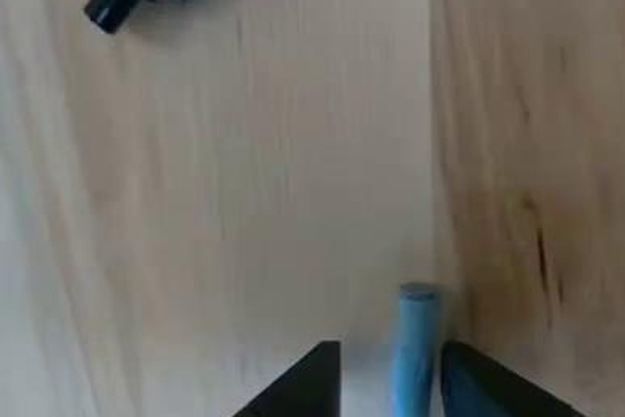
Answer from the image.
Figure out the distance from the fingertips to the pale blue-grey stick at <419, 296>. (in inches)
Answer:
My estimate: 0.7 in.
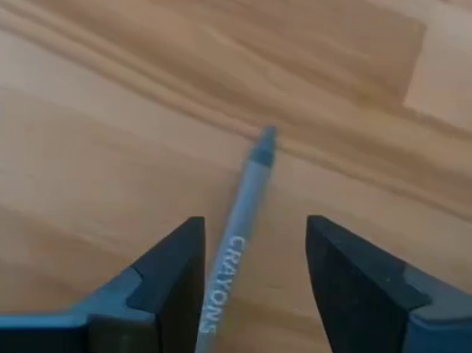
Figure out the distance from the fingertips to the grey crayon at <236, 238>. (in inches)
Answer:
My estimate: 0.9 in.
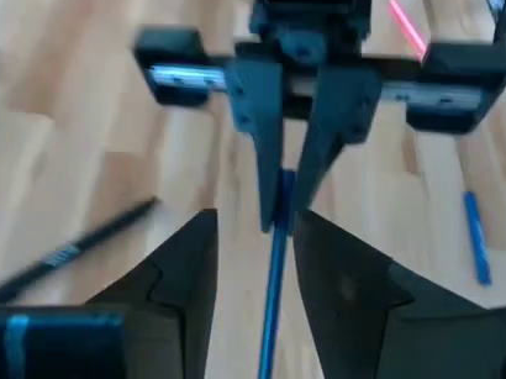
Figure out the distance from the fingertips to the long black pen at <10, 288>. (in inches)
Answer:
My estimate: 7.8 in.
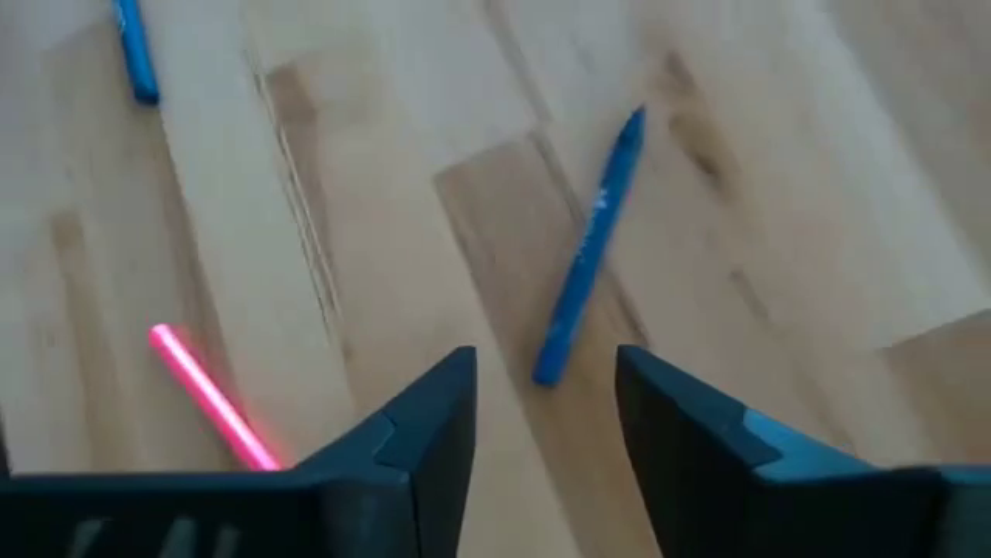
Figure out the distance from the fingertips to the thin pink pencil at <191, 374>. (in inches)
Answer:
My estimate: 5.0 in.
